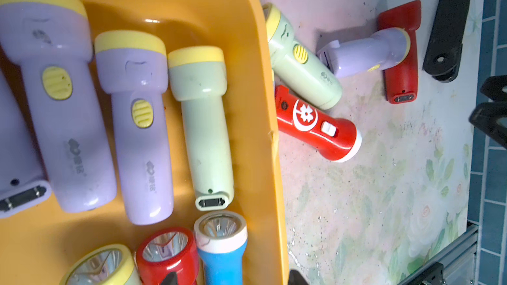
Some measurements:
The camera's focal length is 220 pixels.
Which side should I shove the red flashlight seen at x=166, y=253 from, left or right, so it slides out of the frame across the more distant side edge? -> left
Looking through the wrist camera, on which side of the gripper would you not find the red flashlight seen at x=166, y=253: right or left? -> right
